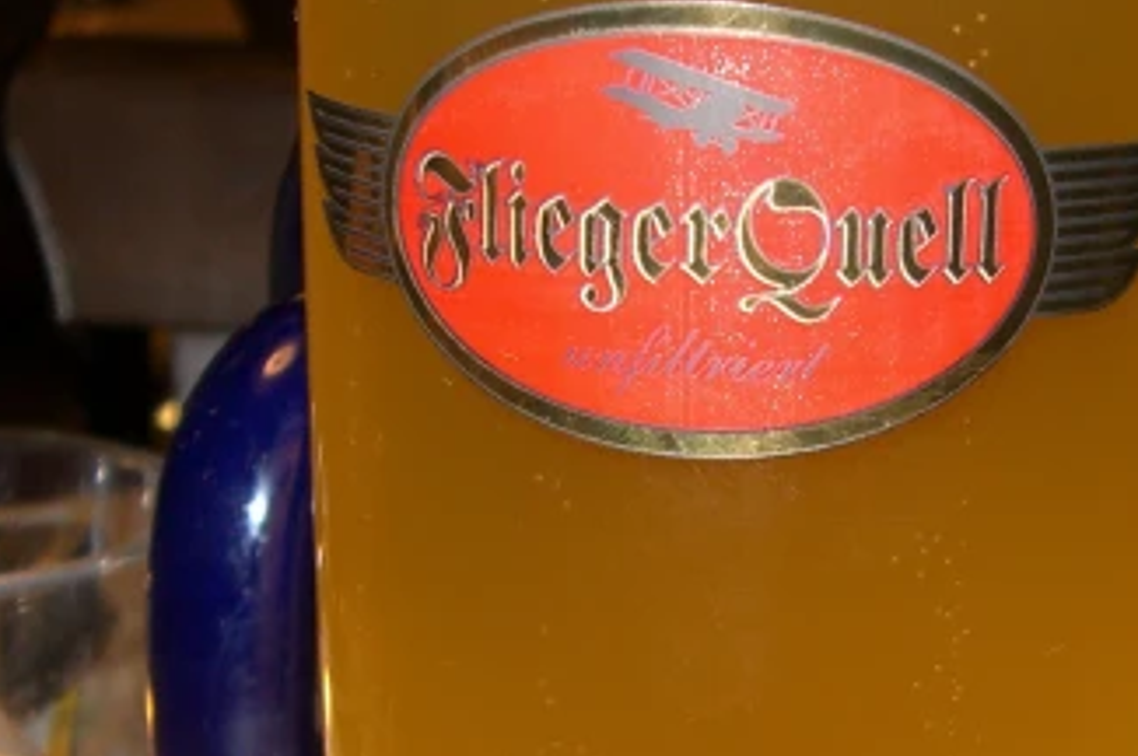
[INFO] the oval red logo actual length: 58 mm
